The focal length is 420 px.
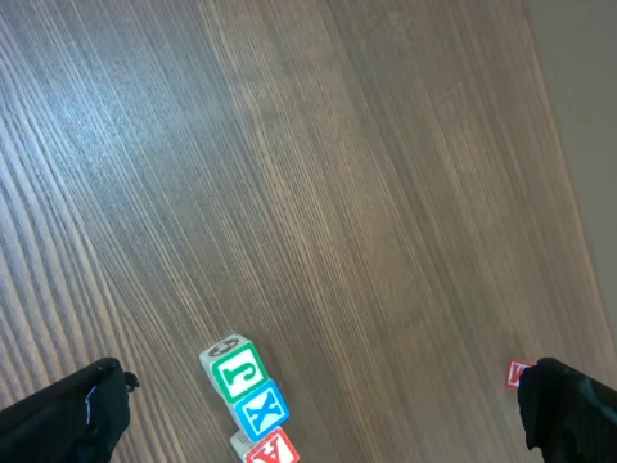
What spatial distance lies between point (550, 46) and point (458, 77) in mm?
146

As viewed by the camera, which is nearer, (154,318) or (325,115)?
(154,318)

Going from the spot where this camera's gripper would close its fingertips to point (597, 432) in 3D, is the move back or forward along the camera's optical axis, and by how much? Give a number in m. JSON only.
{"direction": "back", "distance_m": 0.025}

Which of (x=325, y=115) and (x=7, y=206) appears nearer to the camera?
(x=7, y=206)

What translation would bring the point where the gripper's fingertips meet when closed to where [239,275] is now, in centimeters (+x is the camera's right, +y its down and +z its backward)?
(-5.2, -0.3, -20.1)

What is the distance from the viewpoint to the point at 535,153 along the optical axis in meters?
0.46

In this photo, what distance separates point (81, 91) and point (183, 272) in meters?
0.13

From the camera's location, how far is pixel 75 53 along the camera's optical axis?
0.846ft

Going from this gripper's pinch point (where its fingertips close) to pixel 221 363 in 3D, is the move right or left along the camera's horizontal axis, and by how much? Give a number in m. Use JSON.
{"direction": "left", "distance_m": 0.057}

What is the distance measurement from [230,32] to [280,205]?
5.08 inches

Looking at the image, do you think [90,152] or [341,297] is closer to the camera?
[90,152]

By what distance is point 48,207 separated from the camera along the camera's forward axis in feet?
0.81

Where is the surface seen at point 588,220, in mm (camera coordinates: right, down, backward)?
(342, -13, -488)

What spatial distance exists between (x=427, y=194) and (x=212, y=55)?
216mm

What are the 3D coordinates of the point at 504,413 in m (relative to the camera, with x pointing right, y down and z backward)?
(0.201, 0.186, -0.413)

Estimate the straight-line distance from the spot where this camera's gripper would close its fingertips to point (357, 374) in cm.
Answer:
25.8

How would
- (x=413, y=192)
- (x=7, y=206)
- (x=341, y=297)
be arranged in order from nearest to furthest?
(x=7, y=206) < (x=341, y=297) < (x=413, y=192)

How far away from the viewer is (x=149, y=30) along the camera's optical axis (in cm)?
27.8

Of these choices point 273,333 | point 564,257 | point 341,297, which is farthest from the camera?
point 564,257

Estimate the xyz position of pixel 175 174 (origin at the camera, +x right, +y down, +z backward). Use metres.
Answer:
(-0.087, -0.038, -0.281)

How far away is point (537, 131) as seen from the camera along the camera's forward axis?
463 millimetres

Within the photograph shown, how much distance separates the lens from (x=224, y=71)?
29.9 cm

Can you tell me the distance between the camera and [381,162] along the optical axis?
359 millimetres

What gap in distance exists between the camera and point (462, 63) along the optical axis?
16.24 inches

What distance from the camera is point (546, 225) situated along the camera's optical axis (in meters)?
0.46

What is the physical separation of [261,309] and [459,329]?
0.20 m

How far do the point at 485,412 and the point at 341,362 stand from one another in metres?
0.18
